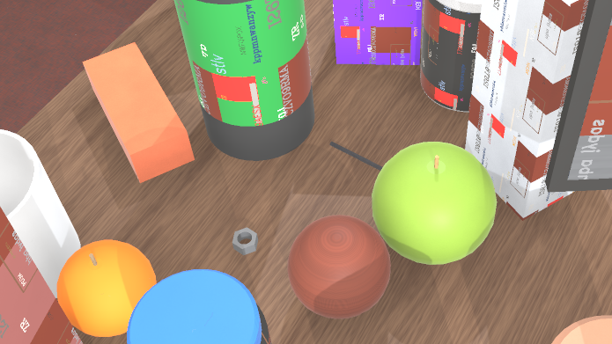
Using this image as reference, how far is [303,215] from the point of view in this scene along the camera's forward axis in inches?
23.81

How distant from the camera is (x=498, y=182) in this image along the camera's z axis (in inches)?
23.35

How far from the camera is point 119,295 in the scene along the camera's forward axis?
51.7 cm

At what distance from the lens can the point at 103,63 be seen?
0.67m

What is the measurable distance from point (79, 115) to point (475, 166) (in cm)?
33.5

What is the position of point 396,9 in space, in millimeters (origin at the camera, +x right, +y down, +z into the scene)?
(71, -128, 648)

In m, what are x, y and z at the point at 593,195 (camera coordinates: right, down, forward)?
(0.208, 0.017, 0.597)

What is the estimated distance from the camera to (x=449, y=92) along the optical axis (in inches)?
25.21

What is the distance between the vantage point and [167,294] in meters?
0.42

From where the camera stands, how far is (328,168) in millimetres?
631

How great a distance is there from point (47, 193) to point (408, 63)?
1.026 ft

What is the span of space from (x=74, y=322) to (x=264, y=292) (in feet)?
0.41

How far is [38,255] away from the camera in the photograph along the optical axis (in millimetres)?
541

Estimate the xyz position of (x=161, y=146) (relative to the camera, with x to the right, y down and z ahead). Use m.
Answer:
(-0.107, -0.019, 0.618)

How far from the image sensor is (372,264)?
1.671ft

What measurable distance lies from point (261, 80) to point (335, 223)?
12.1cm
